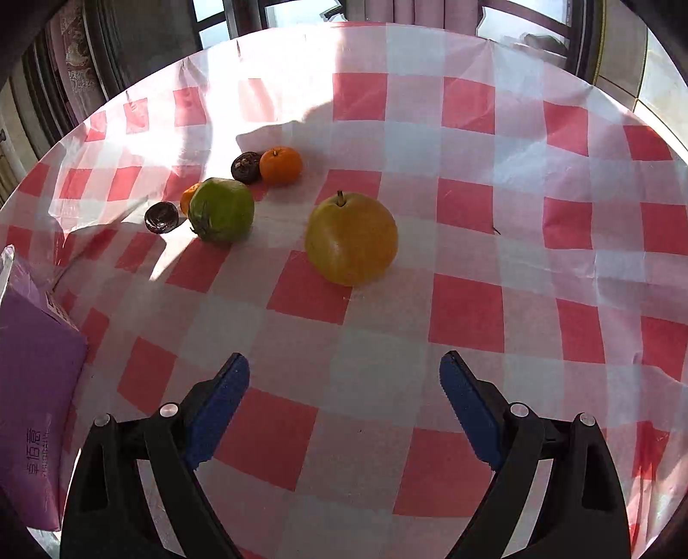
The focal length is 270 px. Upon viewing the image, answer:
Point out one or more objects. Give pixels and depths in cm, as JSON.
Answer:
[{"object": "pear", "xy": [351, 240], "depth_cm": 15.1}, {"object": "checked cloth", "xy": [469, 310], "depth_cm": 17.3}, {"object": "green fruit", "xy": [222, 210], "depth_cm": 18.1}]

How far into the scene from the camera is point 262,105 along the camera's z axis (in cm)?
23.2

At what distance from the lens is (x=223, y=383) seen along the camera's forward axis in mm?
85

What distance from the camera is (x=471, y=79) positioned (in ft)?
0.58

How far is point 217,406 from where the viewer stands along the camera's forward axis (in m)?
0.08

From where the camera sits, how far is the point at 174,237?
237 millimetres

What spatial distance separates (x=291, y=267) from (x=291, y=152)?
126mm

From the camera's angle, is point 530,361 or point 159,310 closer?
point 530,361

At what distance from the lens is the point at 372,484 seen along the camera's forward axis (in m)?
0.12

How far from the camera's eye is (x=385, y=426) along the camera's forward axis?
5.39 inches

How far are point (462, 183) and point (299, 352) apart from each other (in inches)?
8.37

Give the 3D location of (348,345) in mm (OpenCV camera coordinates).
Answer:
(2, 38, 166)

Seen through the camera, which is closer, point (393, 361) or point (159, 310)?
point (393, 361)

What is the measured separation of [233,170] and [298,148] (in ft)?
0.25

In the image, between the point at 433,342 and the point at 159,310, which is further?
the point at 159,310

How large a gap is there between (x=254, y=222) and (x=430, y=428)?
0.22 m

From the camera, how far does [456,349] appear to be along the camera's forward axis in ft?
0.52

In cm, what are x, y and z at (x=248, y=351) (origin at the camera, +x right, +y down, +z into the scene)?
(-6.5, 4.4, 16.7)
